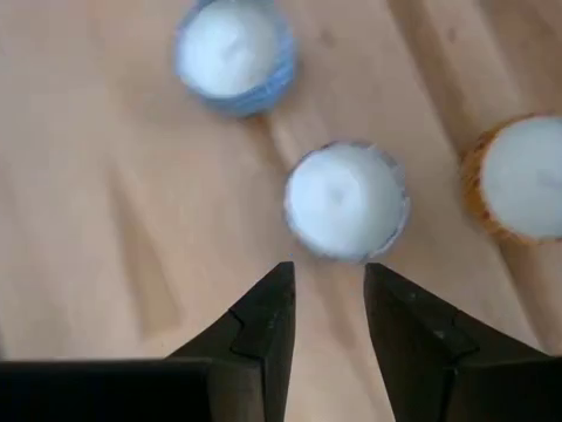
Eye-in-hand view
1. Which of the orange candle near (536, 176) and the patterned candle bowl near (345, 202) is closer to the fingertips of the robot arm?
patterned candle bowl
2. Is the gripper pointing at the blue candle near (234, 53) tightly enough, meaning within 4 cm? True or false?
False
3. From the fingertips, how far forward (along the gripper axis) is the blue candle near (234, 53)? (Unit: cm) A rough figure will do. Digits only.
11
